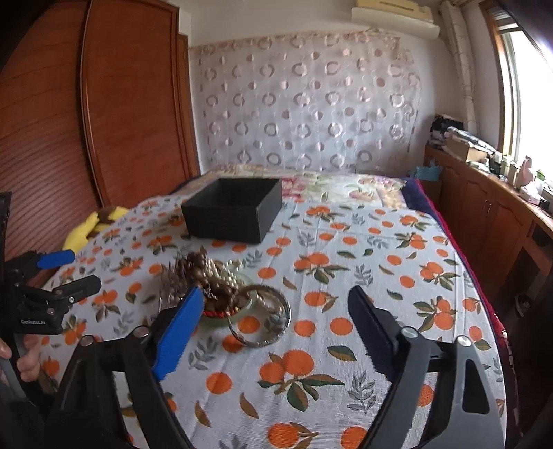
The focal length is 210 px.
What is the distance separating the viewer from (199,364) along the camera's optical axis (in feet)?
0.502

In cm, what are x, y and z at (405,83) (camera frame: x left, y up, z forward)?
(-125.3, 144.2, 137.3)

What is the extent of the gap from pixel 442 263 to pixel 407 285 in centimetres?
8.7

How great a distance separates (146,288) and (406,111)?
2.303 meters

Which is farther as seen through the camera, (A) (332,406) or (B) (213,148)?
(B) (213,148)

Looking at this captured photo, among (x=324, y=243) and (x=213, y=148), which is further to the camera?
(x=213, y=148)

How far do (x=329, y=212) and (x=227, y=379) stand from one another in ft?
1.005

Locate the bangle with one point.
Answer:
(259,321)

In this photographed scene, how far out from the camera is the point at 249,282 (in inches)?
9.07

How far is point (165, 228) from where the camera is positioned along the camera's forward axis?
0.361m

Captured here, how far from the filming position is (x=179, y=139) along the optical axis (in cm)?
125.0

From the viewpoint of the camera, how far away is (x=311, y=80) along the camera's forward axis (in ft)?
5.375

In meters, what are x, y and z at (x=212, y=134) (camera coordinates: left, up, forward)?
(0.715, 1.109, 2.155)

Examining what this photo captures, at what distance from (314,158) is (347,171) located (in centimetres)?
37.3

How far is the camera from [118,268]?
0.265 meters

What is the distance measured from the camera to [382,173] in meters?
1.929

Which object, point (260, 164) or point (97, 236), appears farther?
point (260, 164)

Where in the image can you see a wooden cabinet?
(491, 214)

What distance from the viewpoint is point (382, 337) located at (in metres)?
0.066
